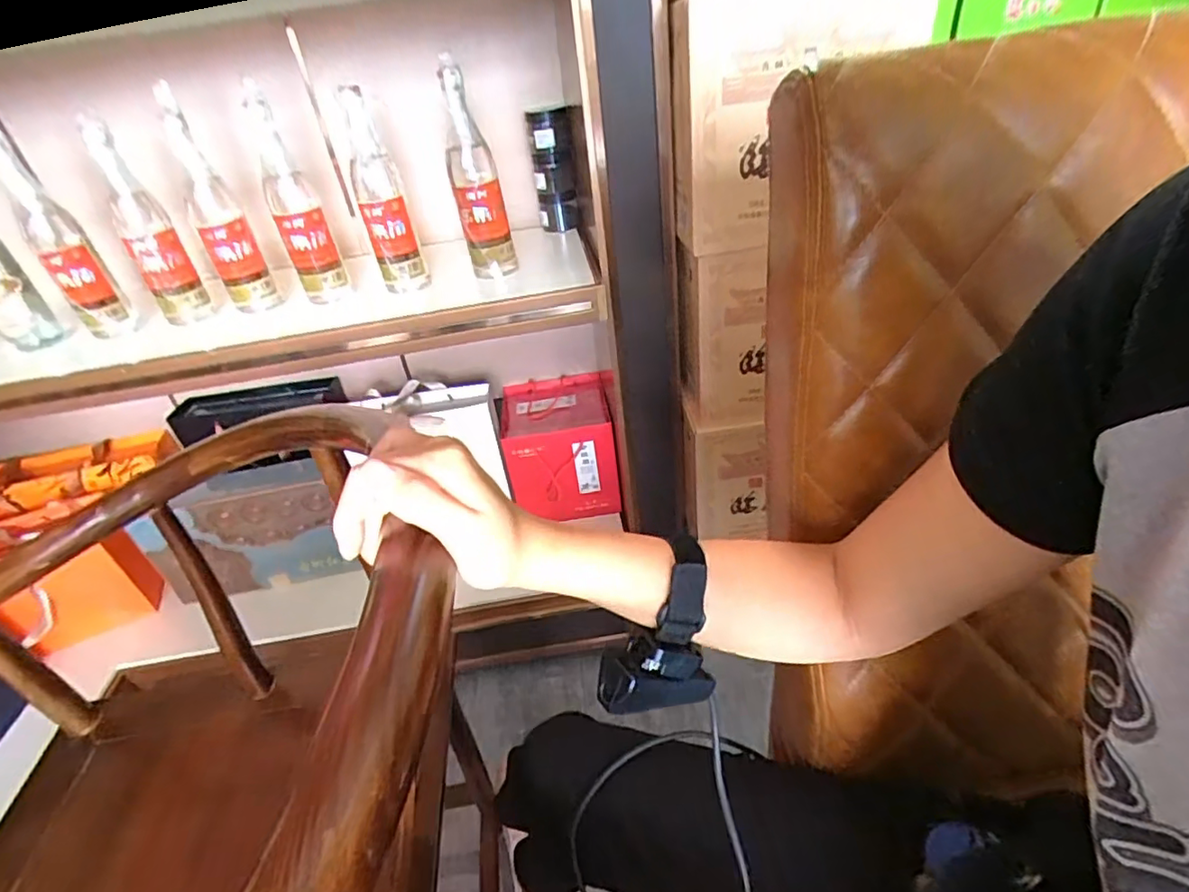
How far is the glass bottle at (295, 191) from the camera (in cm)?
80.3
